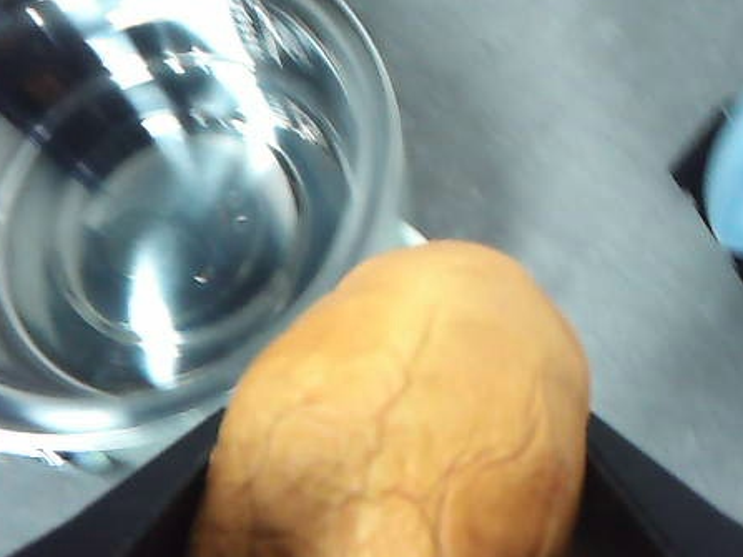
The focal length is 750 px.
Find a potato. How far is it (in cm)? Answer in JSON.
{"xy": [403, 459], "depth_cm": 8.5}
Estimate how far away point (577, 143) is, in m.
0.45
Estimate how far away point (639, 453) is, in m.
0.11
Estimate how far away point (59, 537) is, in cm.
8.3
